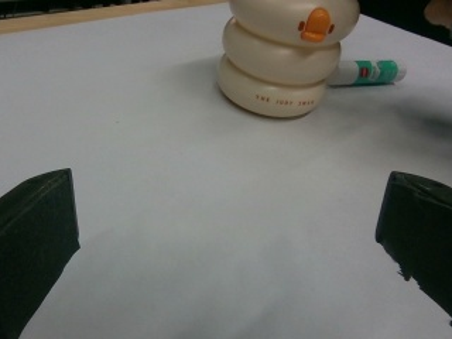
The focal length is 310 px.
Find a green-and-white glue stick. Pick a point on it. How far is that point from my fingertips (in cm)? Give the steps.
Where the fingertips would meet: at (223, 190), depth ≈ 11.4 cm
Green-and-white glue stick: at (372, 71), depth ≈ 33.2 cm
Ahead = object depth − fingertip depth = 33.2 − 11.4 = 21.8 cm
Right of the fingertips ≈ 18.1 cm
Down from the fingertips ≈ -11.5 cm
Total distance = √(ahead² + right² + down²) = √(21.8² + 18.1² + (-11.5)²) = 30.6 cm
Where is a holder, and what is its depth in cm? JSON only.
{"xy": [283, 64], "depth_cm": 23.4}
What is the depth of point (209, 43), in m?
0.380
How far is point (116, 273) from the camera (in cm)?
15.7
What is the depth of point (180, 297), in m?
0.152
